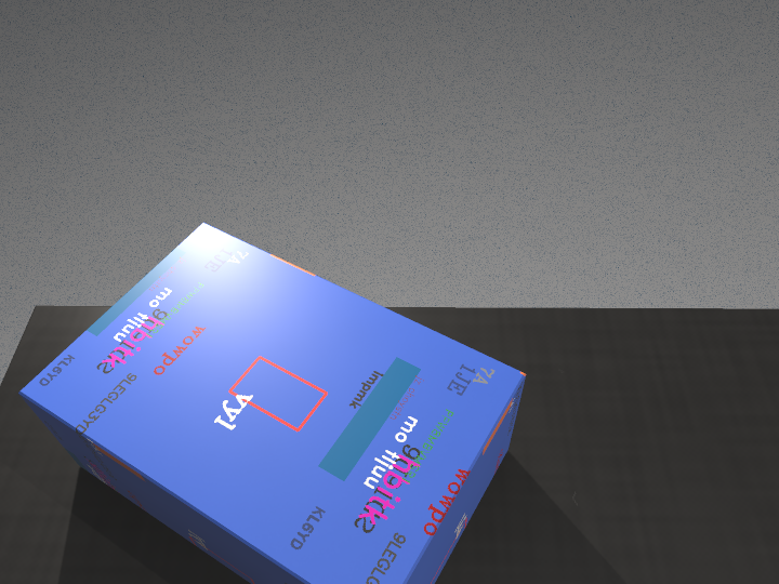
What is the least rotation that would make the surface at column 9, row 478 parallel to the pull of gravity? Approximately 90 deg
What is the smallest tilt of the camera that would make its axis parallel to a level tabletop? Approximately 51 deg
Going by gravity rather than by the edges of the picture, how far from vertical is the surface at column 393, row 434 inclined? Approximately 90 deg
